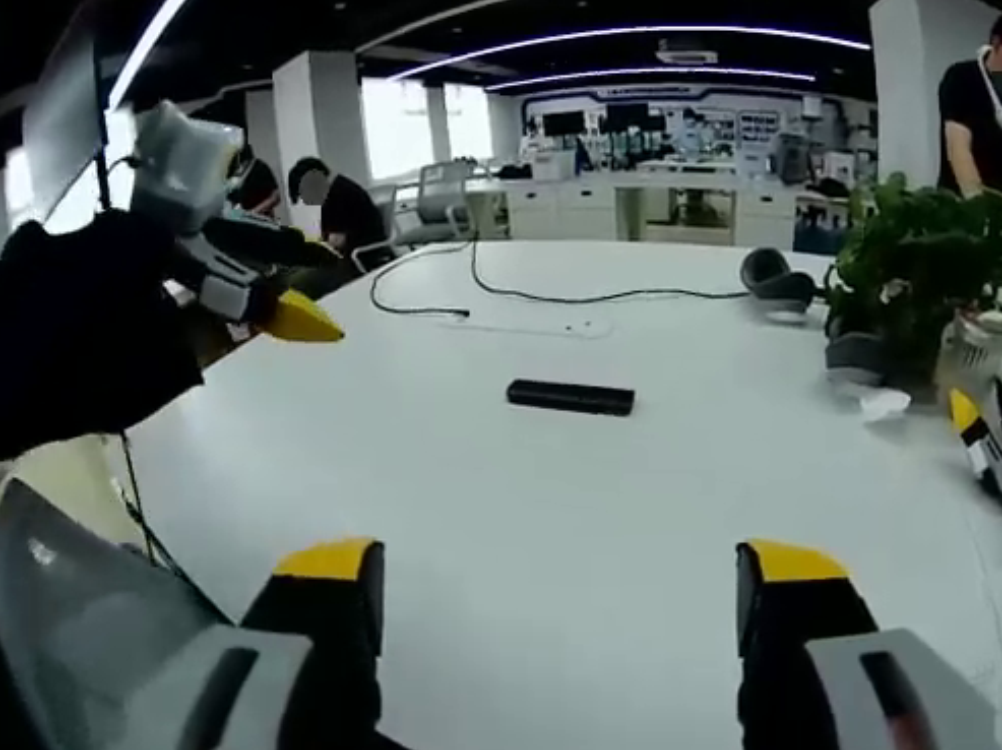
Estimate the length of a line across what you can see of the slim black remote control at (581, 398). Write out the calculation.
Real size ≈ 15.0 cm
Opposite edges: (506, 391), (632, 403)
Size in the image = √((632 - 506)² + (403 - 391)²) = 127 px
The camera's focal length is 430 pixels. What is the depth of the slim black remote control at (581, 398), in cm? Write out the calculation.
Depth = focal length × real size / size in the image = 430 × 15.0 / 127 = 50.8 cm
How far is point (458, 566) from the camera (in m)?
0.31
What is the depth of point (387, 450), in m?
0.44
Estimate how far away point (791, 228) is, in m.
2.12
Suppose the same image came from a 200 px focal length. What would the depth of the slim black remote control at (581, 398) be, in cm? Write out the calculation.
Depth = focal length × real size / size in the image = 200 × 15.0 / 127 = 23.6 cm
